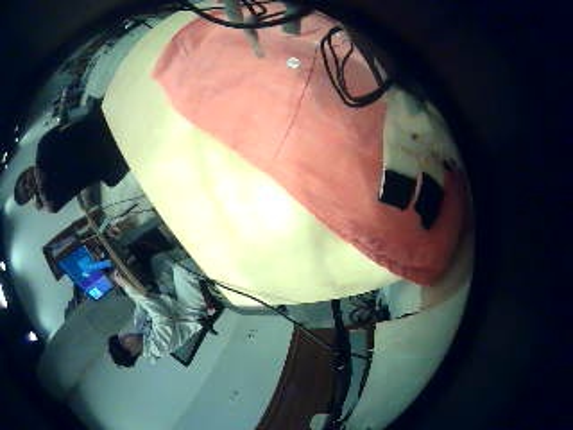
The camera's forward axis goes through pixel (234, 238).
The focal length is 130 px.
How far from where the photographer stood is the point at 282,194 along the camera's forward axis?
6.14 inches

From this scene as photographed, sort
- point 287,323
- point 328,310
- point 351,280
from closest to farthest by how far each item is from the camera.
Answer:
point 351,280
point 328,310
point 287,323

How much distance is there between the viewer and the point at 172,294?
1.013 m

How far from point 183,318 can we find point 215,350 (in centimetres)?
98.3

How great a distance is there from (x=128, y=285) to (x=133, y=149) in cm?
90.9

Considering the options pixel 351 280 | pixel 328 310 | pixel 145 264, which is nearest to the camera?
pixel 351 280

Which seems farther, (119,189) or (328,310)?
(119,189)

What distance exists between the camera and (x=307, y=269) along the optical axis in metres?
0.199

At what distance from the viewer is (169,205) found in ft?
0.836

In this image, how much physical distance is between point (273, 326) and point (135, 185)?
8.155 ft

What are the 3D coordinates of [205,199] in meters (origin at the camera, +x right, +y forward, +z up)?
(-0.047, 0.210, 0.063)

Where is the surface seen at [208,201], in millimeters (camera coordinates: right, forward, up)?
(-41, 209, 60)

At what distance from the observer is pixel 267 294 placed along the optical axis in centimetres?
27.8

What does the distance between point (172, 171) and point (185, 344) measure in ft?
4.542

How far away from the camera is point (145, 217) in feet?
5.279

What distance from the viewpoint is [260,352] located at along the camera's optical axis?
120.8cm

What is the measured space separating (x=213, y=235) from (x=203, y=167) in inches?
4.71

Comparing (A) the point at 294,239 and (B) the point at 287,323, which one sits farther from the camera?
(B) the point at 287,323

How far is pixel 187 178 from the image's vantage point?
0.660ft

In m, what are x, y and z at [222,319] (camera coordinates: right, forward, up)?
(-0.163, 1.805, -1.214)

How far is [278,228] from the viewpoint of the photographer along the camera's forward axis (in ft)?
0.602

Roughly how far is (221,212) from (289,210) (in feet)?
0.339

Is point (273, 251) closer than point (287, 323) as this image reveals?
Yes
